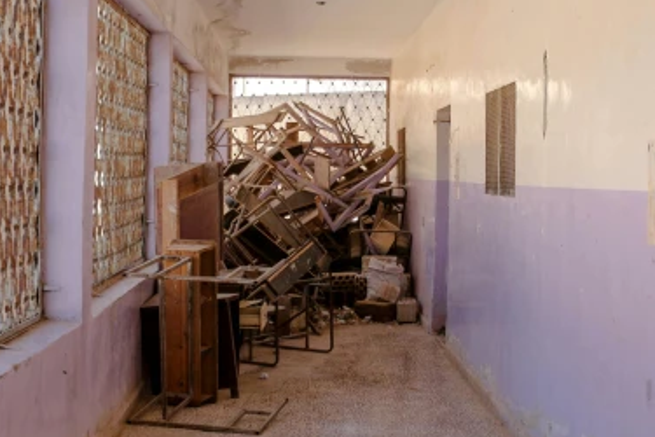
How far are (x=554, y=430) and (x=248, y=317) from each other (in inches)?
133

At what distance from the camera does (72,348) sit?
3.70 meters

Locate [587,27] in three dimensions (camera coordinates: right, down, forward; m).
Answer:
(1.12, -0.82, 3.56)

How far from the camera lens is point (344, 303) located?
30.1 ft

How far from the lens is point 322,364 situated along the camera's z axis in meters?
6.59

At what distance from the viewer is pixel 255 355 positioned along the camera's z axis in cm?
694

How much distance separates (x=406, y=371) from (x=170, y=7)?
3.26 metres

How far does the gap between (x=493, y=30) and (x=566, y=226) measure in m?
2.01

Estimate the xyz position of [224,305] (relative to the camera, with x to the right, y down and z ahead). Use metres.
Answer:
(-0.70, 0.59, 5.68)

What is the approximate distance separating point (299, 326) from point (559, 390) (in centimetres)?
439

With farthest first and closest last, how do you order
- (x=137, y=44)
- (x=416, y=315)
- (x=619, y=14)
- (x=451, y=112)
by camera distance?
(x=416, y=315)
(x=451, y=112)
(x=137, y=44)
(x=619, y=14)

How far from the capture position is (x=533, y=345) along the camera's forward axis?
439cm

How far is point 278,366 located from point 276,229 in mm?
1648

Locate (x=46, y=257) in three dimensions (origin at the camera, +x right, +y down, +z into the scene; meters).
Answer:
(-1.26, 0.18, 3.73)

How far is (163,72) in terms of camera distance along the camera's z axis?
614 cm

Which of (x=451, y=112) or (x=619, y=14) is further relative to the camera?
(x=451, y=112)

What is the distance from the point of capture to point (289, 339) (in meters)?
7.63

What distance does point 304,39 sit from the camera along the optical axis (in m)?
9.70

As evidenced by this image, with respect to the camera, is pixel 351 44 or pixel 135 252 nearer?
pixel 135 252

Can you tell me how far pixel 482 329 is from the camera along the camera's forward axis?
5703mm

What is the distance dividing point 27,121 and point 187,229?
6.41 ft

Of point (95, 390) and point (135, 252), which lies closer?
point (95, 390)

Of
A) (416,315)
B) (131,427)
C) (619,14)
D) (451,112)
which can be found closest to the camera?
(619,14)
